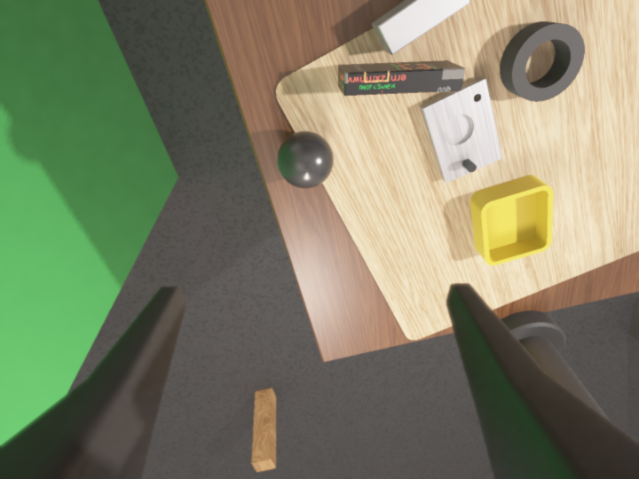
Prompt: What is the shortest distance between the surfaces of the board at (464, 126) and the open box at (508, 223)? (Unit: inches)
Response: 1.0

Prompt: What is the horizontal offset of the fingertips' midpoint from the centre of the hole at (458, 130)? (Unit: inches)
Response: 5.2

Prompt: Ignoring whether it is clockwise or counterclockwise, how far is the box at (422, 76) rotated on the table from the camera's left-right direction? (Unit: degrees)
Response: 1

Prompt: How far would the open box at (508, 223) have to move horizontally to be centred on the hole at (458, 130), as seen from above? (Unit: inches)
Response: 4.2

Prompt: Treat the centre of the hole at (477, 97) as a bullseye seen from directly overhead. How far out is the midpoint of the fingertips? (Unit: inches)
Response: 5.5

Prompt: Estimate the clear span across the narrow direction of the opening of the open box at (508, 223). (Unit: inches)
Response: 2.1

